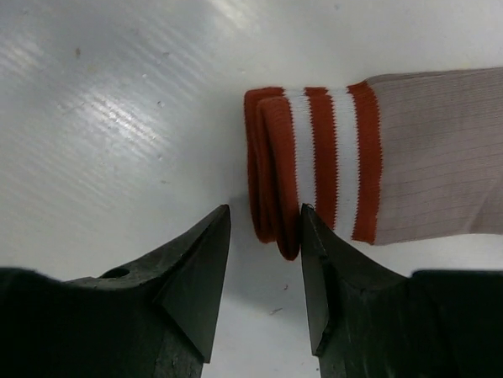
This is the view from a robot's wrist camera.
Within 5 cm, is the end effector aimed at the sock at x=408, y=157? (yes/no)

No.

